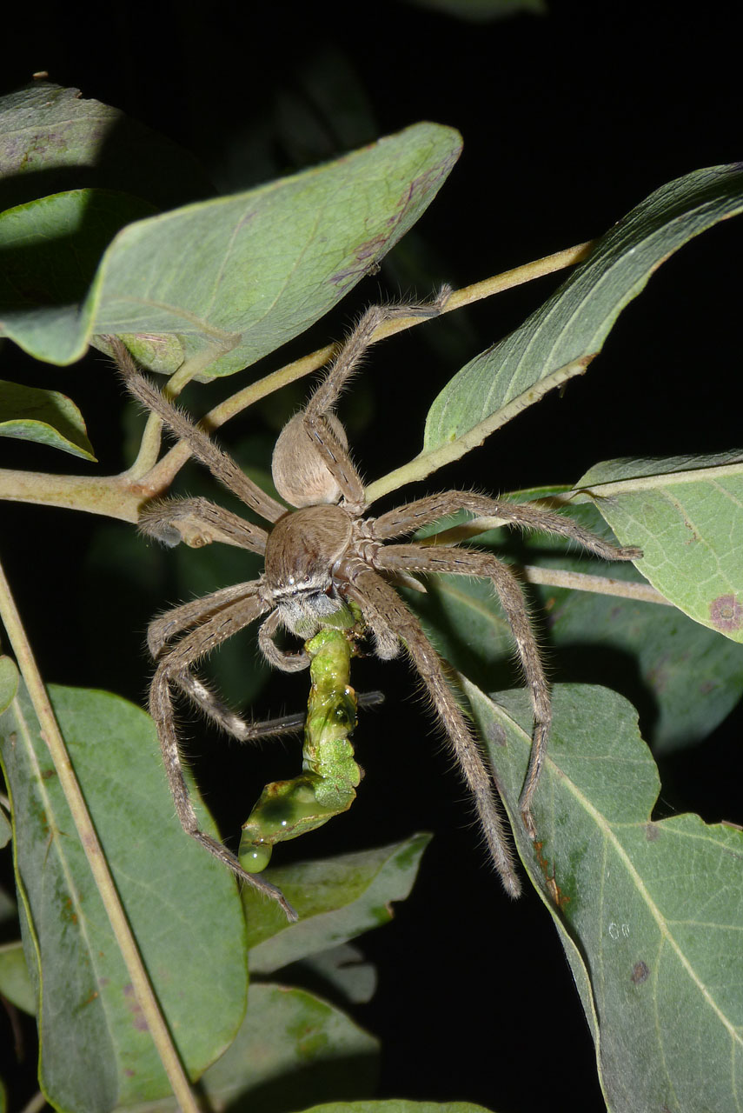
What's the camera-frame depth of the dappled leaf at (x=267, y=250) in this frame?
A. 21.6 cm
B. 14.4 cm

B. 14.4 cm

